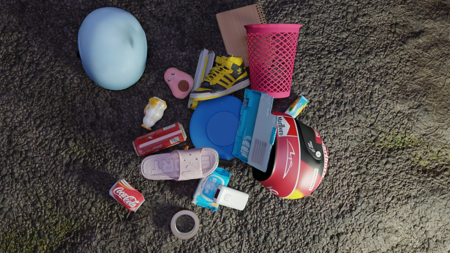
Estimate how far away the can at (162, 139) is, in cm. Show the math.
Edges: (134, 149), (184, 130)
Physical size across the view ≈ 17.8 cm
Size in the image = √((184 - 134)² + (149 - 130)²) = 53 px
Focal length ≈ 320 px
Distance = focal length · physical size / size in the image = 320 · 17.8 / 53 = 107.5 cm
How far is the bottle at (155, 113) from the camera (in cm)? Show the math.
Edges: (159, 98), (145, 128)
Physical size across the view ≈ 11.2 cm
Size in the image = √((159 - 145)² + (128 - 98)²) = 33 px
Distance = focal length · physical size / size in the image = 320 · 11.2 / 33 = 108.6 cm
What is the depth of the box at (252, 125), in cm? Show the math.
Edges: (264, 93), (249, 165)
Physical size across the view ≈ 22.7 cm
Size in the image = √((264 - 249)² + (165 - 93)²) = 74 px
Distance = focal length · physical size / size in the image = 320 · 22.7 / 74 = 98.2 cm
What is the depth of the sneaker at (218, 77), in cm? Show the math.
Edges: (189, 98), (249, 78)
Physical size across the view ≈ 20.5 cm
Size in the image = √((249 - 189)² + (98 - 78)²) = 63 px
Distance = focal length · physical size / size in the image = 320 · 20.5 / 63 = 104.1 cm
